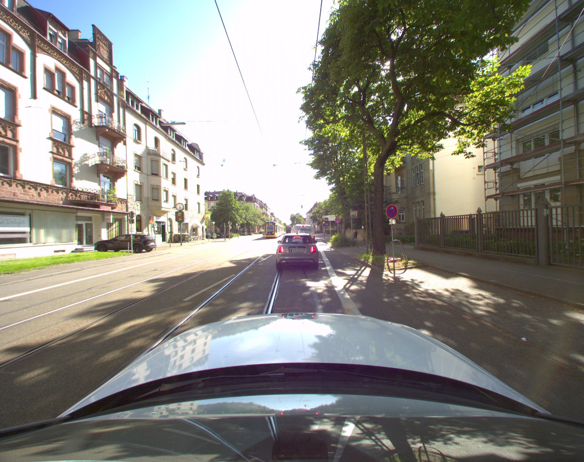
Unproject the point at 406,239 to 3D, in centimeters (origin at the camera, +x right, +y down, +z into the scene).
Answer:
(1050, 94, 2078)

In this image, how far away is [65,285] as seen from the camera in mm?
7077

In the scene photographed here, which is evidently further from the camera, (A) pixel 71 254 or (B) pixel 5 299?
(A) pixel 71 254

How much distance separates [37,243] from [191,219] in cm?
2343

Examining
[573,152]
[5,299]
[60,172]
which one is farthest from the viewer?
[60,172]

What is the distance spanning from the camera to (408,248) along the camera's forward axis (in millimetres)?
15312

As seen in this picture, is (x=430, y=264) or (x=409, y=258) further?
(x=409, y=258)

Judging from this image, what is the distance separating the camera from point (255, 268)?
9157 mm

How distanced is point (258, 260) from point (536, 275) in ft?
33.8

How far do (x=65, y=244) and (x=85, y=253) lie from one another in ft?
12.2

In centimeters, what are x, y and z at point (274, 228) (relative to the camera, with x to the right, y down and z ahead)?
(-448, -24, 4501)

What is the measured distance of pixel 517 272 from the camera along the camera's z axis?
652 cm

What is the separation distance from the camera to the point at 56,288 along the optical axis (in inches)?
259

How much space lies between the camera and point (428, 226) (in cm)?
1367

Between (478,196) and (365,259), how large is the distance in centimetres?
1989

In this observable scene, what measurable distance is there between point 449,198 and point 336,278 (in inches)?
850

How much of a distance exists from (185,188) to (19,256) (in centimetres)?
2478

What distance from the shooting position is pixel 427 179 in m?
23.0

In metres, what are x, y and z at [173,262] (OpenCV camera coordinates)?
(-6.57, 1.75, 11.70)

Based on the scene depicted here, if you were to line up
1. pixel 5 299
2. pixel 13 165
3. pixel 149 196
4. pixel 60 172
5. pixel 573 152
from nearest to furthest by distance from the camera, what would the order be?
1. pixel 5 299
2. pixel 573 152
3. pixel 13 165
4. pixel 60 172
5. pixel 149 196

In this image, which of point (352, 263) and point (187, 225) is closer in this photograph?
point (352, 263)

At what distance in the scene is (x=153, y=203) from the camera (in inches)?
1067

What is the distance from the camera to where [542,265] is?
24.3 ft
